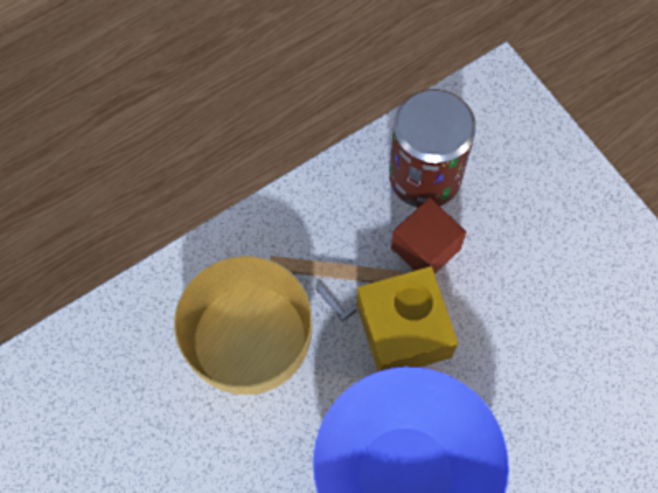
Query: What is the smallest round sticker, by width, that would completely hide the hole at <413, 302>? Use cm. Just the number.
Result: 4
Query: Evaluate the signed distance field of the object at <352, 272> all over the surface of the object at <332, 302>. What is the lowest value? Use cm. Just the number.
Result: 1
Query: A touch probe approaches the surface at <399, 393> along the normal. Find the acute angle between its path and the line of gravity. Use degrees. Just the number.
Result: 60
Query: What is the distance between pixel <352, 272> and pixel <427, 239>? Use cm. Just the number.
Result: 8
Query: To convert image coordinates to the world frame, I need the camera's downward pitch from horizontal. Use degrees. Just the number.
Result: 68
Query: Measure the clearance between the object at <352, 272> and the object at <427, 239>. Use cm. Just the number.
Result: 1
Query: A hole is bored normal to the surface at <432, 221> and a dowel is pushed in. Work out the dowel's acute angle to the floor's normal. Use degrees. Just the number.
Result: 0
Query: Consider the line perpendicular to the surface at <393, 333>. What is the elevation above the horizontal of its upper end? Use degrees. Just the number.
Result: 90
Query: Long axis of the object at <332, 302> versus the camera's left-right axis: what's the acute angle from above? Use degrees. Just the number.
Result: 51
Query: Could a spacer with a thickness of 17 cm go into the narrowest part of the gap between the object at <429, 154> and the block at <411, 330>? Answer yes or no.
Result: No.
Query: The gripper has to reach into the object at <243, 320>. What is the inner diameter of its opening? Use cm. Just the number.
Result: 12
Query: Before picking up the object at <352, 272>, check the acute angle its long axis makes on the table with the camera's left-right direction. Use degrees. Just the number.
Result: 8
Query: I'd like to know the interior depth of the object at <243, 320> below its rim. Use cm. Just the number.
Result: 6
